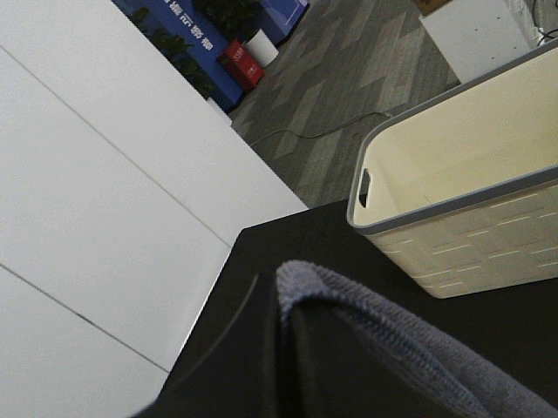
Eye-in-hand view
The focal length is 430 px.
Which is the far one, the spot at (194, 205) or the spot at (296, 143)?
spot at (296, 143)

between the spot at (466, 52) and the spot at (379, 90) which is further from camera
spot at (379, 90)

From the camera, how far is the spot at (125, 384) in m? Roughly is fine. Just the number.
0.9

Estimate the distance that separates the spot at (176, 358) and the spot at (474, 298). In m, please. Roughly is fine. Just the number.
0.7

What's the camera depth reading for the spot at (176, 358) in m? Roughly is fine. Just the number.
1.0

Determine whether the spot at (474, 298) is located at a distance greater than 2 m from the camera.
No.

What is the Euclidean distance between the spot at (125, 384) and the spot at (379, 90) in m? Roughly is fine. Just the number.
2.3

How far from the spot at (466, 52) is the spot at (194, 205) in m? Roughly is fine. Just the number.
1.4

